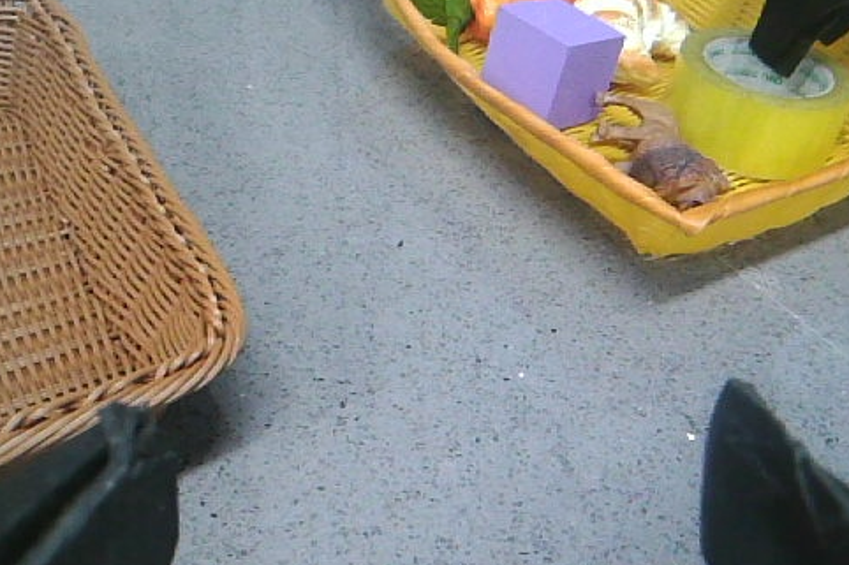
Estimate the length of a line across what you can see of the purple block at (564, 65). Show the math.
Physical span ≈ 8.2 cm
Opposite edges: (494, 27), (607, 89)
Apparent span = sqrt((607 - 494)^2 + (89 - 27)^2) = 129 px
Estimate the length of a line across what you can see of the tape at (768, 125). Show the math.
Physical span ≈ 10.3 cm
Opposite edges: (673, 84), (839, 131)
Apparent span = sqrt((839 - 673)^2 + (131 - 84)^2) = 173 px
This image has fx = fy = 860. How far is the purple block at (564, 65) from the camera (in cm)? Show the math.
Distance from the camera = focal length * physical span / apparent span = 860 * 8.2 / 129 = 54.7 cm
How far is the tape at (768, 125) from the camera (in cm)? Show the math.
Distance from the camera = focal length * physical span / apparent span = 860 * 10.3 / 173 = 51.2 cm
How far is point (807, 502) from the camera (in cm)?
8.3
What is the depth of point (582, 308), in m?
0.44
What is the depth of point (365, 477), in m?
0.35
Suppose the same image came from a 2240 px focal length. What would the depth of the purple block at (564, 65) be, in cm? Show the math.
Distance from the camera = focal length * physical span / apparent span = 2240 * 8.2 / 129 = 142.4 cm
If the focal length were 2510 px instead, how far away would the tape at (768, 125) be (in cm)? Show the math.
Distance from the camera = focal length * physical span / apparent span = 2510 * 10.3 / 173 = 149.4 cm
